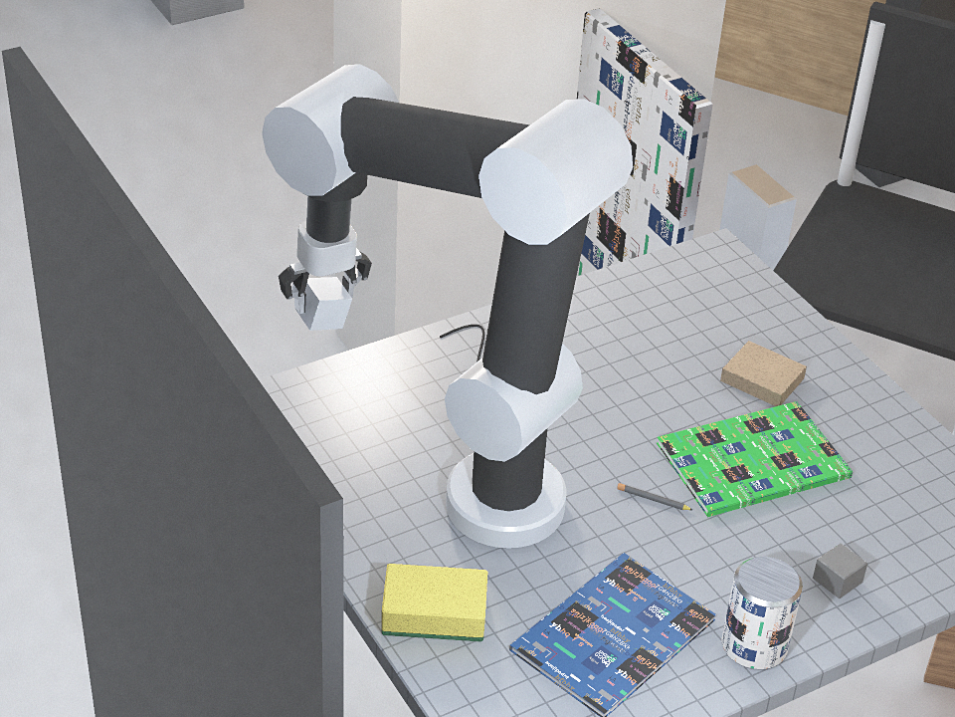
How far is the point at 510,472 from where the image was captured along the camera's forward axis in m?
2.11

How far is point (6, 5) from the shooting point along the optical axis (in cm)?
489.3

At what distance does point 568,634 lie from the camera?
6.689ft

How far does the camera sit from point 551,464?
87.10 inches

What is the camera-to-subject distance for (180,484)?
178.0 centimetres

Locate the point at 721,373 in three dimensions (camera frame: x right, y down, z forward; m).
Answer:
(0.318, 0.020, 2.387)

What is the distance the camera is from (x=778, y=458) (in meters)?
2.27

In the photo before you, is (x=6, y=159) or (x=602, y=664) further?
(x=6, y=159)

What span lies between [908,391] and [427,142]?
2.18 m

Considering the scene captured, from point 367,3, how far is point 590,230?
2.145 feet

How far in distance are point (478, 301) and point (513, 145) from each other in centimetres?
188.4

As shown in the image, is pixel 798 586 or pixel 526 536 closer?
pixel 798 586

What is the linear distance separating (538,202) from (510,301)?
16.0 centimetres

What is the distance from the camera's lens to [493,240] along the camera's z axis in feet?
11.82

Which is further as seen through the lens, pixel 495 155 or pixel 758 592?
pixel 758 592

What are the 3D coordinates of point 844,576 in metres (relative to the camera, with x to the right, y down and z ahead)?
(0.418, 0.248, 2.091)

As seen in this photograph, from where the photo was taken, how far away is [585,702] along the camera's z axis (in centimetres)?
197.6
